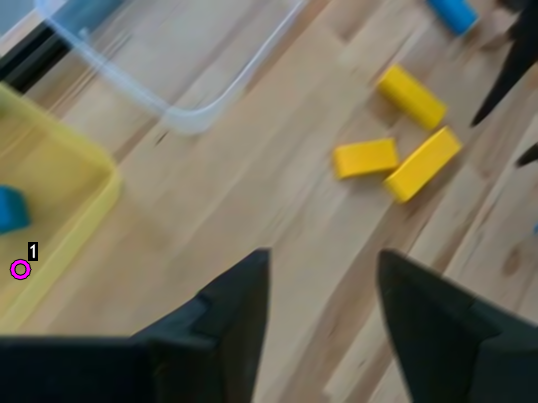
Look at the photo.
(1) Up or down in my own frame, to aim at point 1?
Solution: down
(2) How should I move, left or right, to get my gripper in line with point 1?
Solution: left
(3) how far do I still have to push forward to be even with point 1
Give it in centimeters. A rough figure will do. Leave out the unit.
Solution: 15
